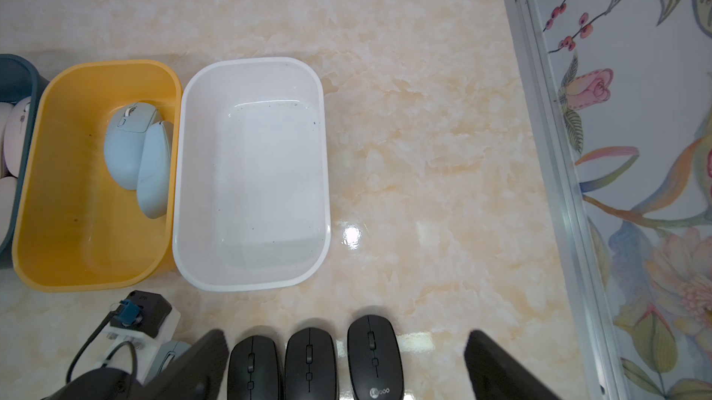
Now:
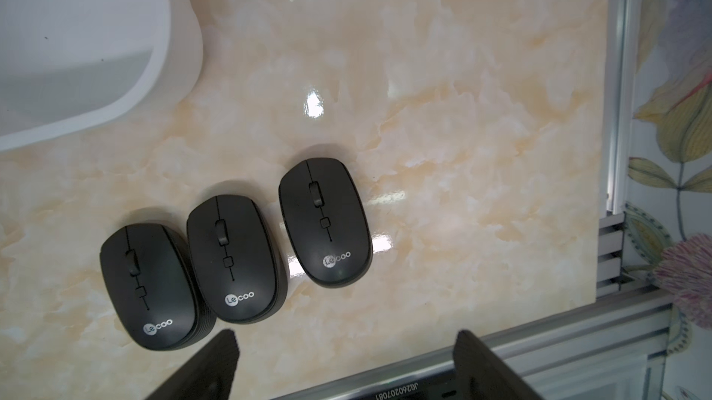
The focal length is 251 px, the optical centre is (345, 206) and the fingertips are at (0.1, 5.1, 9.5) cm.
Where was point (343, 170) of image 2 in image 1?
[390, 326]
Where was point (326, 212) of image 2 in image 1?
[376, 354]
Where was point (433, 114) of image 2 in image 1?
[449, 299]
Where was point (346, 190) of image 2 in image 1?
[390, 341]
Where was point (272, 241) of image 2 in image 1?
[337, 368]
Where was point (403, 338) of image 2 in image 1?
out of view
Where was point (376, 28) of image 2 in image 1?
[416, 246]
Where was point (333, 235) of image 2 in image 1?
[379, 372]
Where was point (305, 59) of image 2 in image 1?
[375, 256]
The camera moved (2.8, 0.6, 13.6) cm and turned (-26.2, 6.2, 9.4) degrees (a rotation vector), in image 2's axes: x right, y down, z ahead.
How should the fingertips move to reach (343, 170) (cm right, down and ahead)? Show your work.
In image 1: (390, 326)
Lens distortion: small, but non-square pixels can throw off triangulation
Depth ~ 18.1 cm
Right of the camera ~ -0.2 cm
Down from the camera ~ -2.4 cm
Offset = (right, down, depth) - fingertips = (-0.2, -2.4, 18.1) - (0.1, 5.1, 9.5) = (-0.3, -7.5, 8.6) cm
Between the fingers? no
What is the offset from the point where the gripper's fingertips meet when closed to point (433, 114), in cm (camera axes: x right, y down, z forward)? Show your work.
In image 1: (449, 299)
Lens distortion: small, but non-square pixels can throw off triangulation
Depth ~ 19.6 cm
Right of the camera ~ 6.8 cm
Down from the camera ~ -6.7 cm
Offset = (right, down, depth) - fingertips = (6.8, -6.7, 19.6) - (0.1, 5.1, 9.5) = (6.7, -11.8, 10.1) cm
Between the fingers? no
